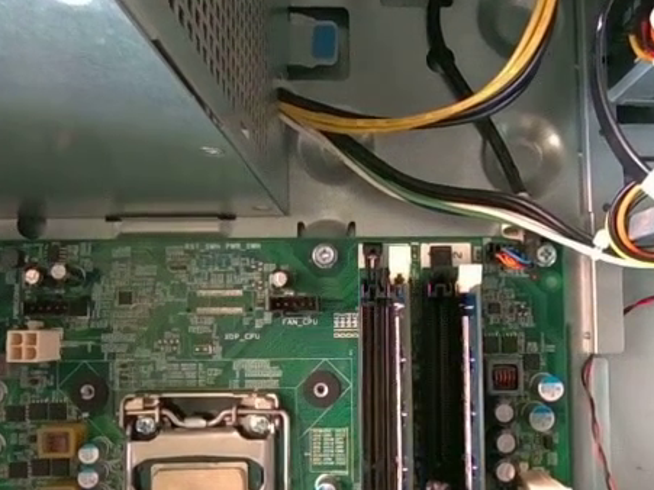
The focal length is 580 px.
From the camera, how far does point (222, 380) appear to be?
0.611 feet

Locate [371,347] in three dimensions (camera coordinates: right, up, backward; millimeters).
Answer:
(14, -31, -175)

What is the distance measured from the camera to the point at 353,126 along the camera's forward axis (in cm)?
17.0

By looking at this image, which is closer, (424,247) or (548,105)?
(424,247)

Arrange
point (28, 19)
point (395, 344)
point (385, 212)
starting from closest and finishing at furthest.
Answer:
point (28, 19) < point (395, 344) < point (385, 212)

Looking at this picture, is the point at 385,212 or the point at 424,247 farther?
the point at 385,212

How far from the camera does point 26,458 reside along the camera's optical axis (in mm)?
187

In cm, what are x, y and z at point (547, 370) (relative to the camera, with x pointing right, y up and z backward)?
(7.2, -4.1, -17.9)

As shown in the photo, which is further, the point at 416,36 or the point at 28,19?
the point at 416,36

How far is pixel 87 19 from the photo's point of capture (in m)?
0.073

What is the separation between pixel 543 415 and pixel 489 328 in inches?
1.25

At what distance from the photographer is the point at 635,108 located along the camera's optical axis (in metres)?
0.194

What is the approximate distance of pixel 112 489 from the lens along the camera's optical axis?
0.593ft

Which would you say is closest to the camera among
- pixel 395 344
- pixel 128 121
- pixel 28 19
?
pixel 28 19

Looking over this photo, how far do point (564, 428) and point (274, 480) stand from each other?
94mm

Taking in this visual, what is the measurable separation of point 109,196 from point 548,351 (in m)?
0.143

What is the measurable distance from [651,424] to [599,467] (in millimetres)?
26

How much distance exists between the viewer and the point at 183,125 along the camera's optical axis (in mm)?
111

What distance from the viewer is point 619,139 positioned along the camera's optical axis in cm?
12.8

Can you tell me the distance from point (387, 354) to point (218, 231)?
0.072 m

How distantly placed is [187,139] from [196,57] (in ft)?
0.080

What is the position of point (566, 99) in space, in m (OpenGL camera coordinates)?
(0.085, 0.052, -0.202)

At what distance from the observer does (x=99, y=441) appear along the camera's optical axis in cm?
18.4
